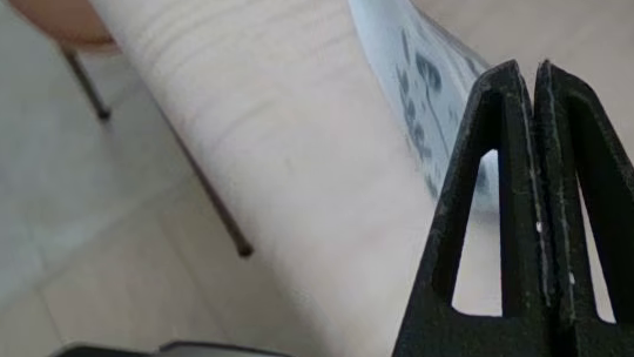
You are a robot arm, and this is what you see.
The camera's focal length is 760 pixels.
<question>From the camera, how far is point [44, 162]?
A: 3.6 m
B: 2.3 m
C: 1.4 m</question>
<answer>C: 1.4 m</answer>
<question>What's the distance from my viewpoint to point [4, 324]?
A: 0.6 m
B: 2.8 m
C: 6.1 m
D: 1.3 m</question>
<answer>D: 1.3 m</answer>
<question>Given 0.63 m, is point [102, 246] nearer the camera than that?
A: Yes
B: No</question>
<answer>B: No</answer>
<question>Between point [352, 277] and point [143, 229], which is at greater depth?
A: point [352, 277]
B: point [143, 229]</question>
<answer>B: point [143, 229]</answer>
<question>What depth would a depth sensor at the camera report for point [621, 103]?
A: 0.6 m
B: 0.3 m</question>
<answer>B: 0.3 m</answer>
